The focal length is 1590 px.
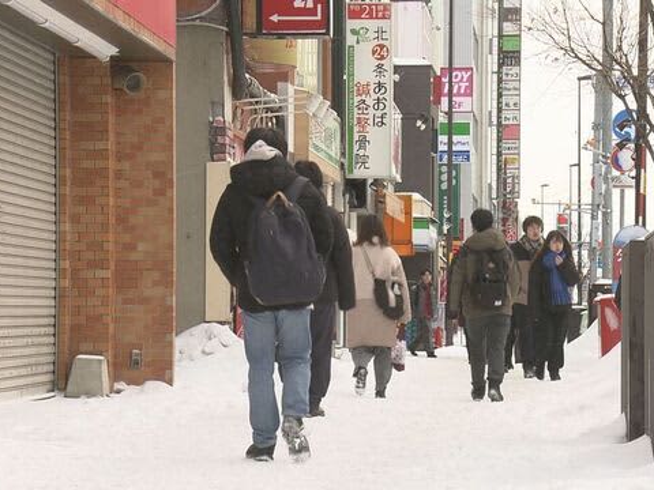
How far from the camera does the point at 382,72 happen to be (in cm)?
2719

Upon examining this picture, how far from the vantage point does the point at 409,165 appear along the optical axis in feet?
178

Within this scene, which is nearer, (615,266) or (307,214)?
(307,214)

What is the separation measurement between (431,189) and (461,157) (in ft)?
5.76

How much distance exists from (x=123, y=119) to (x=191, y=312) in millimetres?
4501

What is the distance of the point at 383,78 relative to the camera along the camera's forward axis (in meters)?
27.2

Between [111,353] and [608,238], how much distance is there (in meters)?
21.8

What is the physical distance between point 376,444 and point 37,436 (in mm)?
2007

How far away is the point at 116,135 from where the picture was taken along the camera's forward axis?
13706mm

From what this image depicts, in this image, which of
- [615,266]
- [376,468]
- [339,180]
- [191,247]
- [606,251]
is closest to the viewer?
[376,468]

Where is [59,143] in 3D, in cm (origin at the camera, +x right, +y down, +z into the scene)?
(-218, -82, 1294)

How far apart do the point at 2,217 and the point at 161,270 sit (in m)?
2.50

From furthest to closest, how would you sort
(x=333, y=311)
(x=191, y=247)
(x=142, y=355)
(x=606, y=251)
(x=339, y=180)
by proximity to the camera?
(x=606, y=251), (x=339, y=180), (x=191, y=247), (x=142, y=355), (x=333, y=311)

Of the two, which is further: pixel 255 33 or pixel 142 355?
pixel 255 33

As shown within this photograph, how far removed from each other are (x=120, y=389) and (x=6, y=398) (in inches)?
74.8

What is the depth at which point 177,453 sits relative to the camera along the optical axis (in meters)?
8.50

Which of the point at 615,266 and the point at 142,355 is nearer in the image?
the point at 142,355

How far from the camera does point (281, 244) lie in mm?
7741

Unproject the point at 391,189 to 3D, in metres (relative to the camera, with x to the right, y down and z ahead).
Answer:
(1.76, -1.50, 43.10)

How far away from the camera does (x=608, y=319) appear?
17344 mm

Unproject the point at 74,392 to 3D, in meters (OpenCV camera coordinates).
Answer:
(-2.02, 1.18, 12.75)

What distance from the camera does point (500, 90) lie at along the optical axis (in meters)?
61.1

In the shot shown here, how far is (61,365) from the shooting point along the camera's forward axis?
1300 cm
